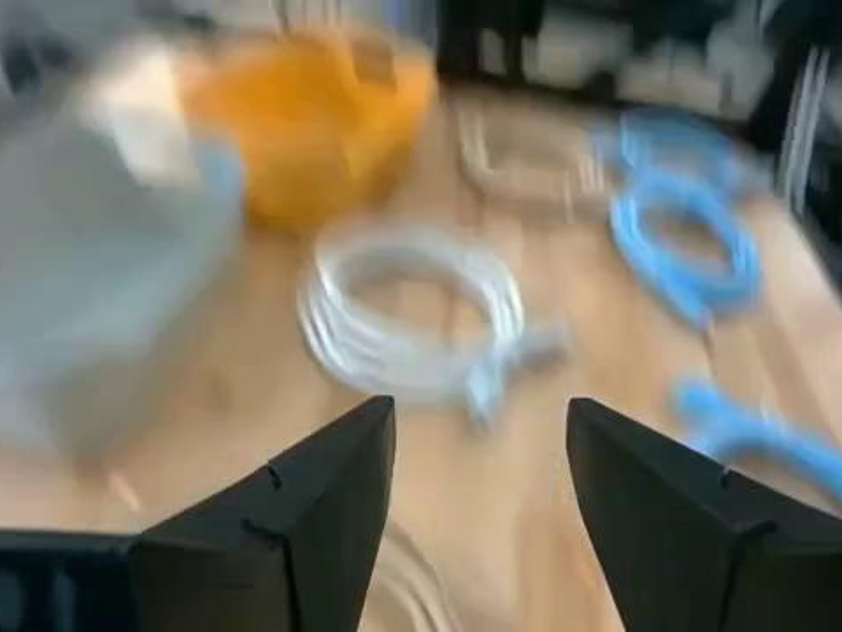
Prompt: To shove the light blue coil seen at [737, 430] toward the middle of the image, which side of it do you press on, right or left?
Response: right

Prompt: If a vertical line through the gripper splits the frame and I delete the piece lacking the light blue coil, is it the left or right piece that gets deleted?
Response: left

